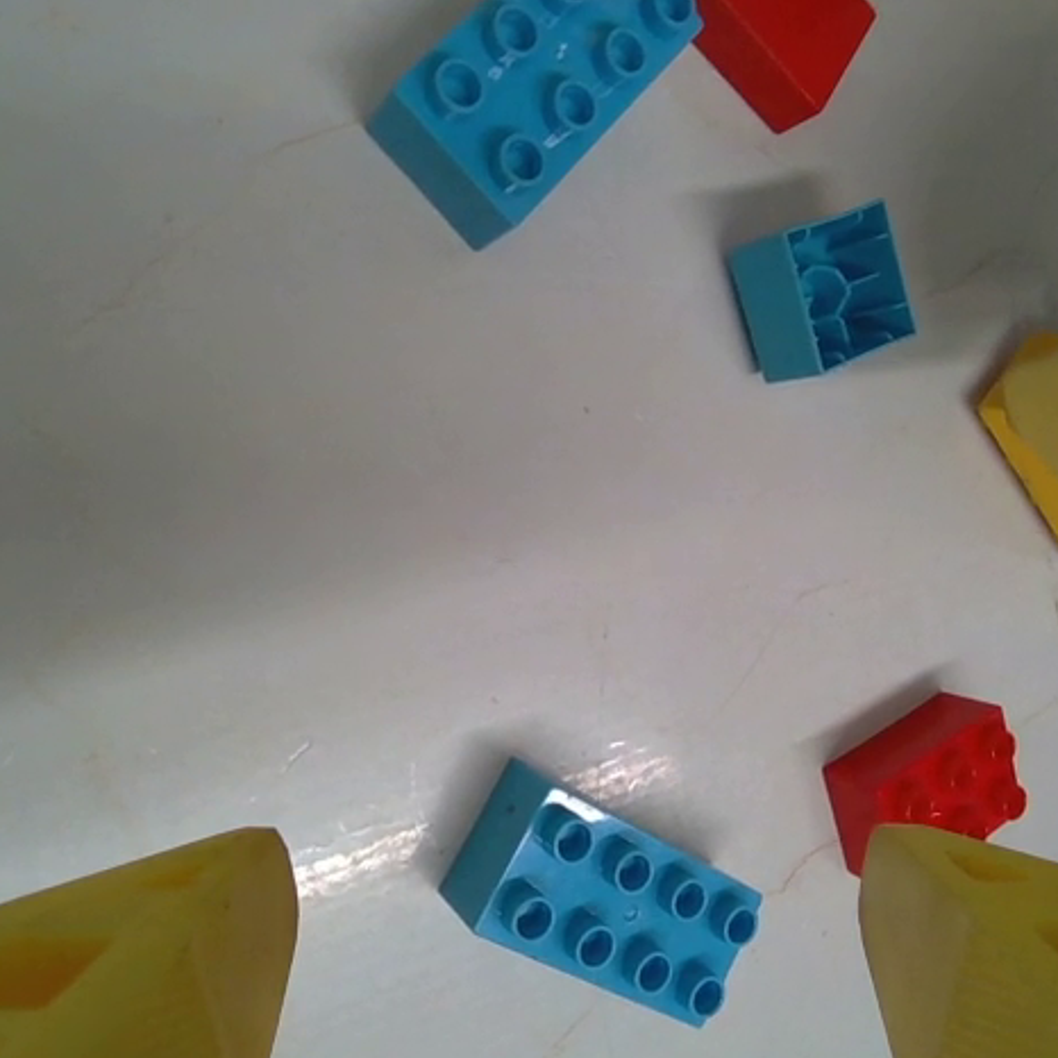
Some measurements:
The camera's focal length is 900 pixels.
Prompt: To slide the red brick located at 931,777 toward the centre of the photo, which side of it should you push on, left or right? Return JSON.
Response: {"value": "right"}

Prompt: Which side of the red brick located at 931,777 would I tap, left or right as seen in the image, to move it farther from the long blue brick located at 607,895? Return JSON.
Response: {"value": "left"}

